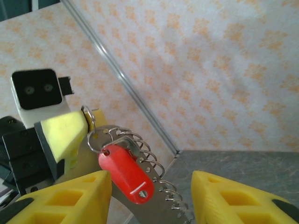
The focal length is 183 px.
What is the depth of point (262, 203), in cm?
6.1
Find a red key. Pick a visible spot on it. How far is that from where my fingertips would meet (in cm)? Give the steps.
Where the fingertips would meet: pixel (152, 178), depth ≈ 9.3 cm
Red key: pixel (123, 172), depth ≈ 11.6 cm
Ahead = object depth - fingertip depth = 11.6 - 9.3 = 2.3 cm
Right of the fingertips ≈ -1.8 cm
Down from the fingertips ≈ 0.5 cm
Straight-line distance = √(ahead² + right² + down²) = √(2.3² + (-1.8)² + 0.5²) = 3.0 cm
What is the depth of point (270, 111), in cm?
53.7
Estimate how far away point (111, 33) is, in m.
0.79
